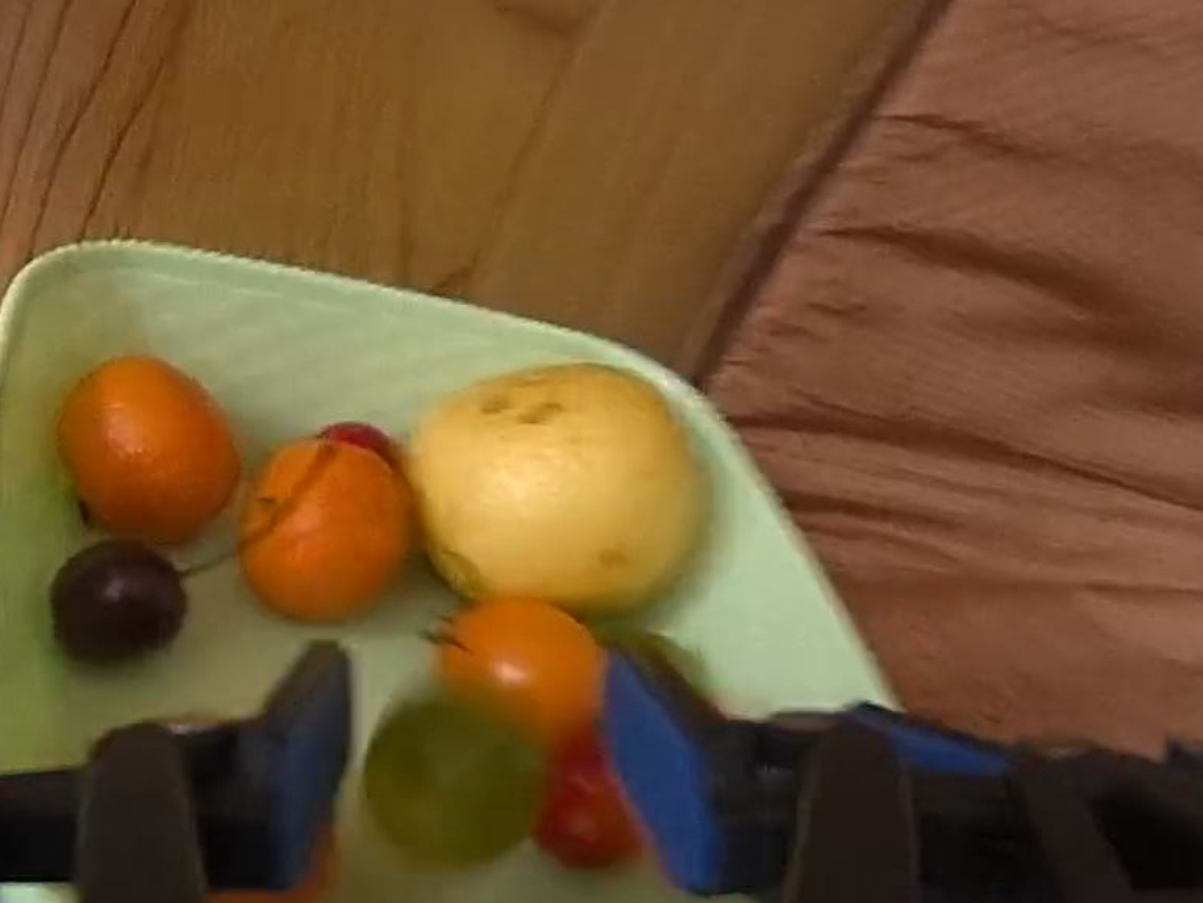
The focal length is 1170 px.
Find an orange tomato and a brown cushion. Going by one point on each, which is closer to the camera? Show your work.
Orange tomato: at (324, 519), depth ≈ 23.2 cm
Brown cushion: at (1044, 349), depth ≈ 34.5 cm
Compare the depths: 23.2 < 34.5
Answer: orange tomato
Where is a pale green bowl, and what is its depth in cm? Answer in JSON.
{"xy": [297, 349], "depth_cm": 26.5}
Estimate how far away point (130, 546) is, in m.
0.213
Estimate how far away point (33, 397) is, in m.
0.219
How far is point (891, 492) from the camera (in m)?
0.351
